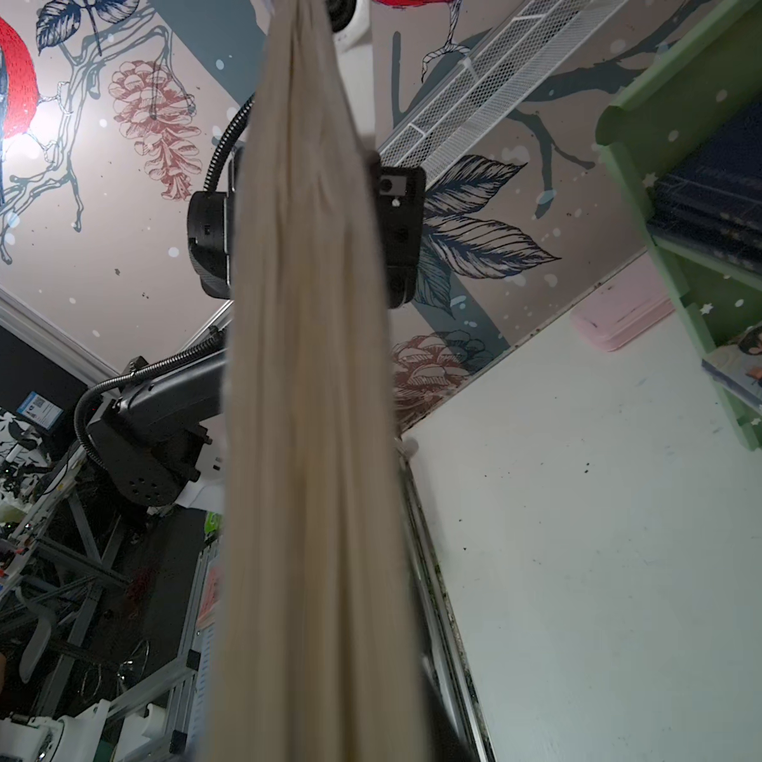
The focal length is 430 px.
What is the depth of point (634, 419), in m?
0.510
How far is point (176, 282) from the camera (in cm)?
70.6
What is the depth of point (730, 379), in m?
0.322
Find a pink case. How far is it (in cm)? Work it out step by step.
Position in the image: (620, 310)
Edges: (606, 283), (642, 331)
Size in the image = √((642 − 606)² + (331 − 283)²) = 60 px
Physical size ≈ 8.5 cm
Depth = focal length × physical size / size in the image = 430 × 8.5 / 60 = 60.9 cm
